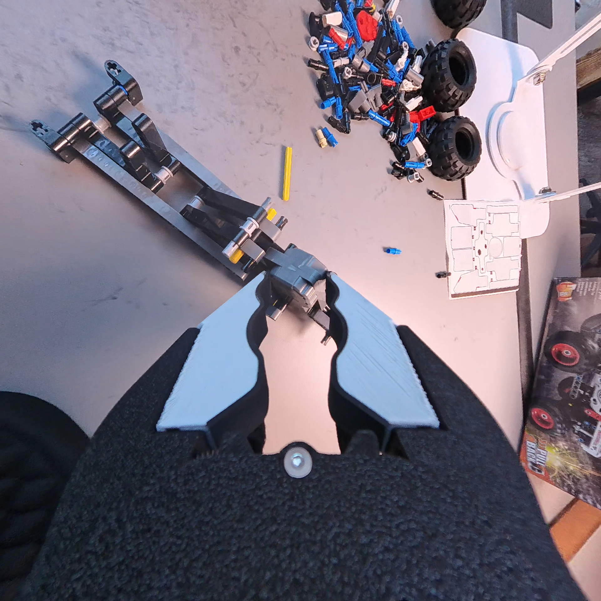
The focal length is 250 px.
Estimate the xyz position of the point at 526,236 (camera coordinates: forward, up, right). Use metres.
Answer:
(0.323, 0.082, 0.290)

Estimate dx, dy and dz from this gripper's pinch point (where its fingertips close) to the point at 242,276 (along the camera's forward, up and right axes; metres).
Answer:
(0.013, 0.001, -0.038)

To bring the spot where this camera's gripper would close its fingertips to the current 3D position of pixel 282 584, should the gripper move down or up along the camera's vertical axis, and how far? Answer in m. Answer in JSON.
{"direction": "down", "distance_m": 0.057}

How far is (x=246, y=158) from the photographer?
18.2 cm

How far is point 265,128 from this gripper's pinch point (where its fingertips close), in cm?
12.0

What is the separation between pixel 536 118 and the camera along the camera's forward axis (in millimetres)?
319

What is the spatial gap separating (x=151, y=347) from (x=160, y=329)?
0.013 metres

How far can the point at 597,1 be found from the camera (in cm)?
177.4

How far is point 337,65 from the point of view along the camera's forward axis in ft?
0.671

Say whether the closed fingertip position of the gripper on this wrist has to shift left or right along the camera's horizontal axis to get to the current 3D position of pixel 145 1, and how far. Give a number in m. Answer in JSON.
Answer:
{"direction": "left", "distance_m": 0.094}

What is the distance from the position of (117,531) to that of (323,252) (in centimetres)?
19.2

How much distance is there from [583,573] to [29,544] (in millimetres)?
630

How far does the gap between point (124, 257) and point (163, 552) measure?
0.516ft

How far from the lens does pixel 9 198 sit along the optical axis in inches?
5.22

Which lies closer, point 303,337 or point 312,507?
point 312,507

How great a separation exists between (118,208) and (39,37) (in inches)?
3.62

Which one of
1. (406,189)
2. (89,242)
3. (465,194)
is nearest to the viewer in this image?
(89,242)

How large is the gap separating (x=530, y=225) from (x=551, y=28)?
0.872ft

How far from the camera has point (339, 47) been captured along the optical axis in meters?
0.204

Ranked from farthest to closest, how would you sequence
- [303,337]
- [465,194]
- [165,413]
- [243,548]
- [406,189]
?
1. [465,194]
2. [406,189]
3. [303,337]
4. [165,413]
5. [243,548]

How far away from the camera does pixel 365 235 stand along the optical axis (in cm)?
22.6

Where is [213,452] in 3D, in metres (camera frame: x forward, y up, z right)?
(0.066, -0.040, -0.023)

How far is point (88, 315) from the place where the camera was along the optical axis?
148mm

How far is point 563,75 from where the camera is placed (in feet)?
1.148

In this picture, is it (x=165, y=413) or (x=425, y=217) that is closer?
(x=165, y=413)

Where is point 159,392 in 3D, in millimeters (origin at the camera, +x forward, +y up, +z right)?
(70, -26, -39)

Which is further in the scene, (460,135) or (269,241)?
(460,135)
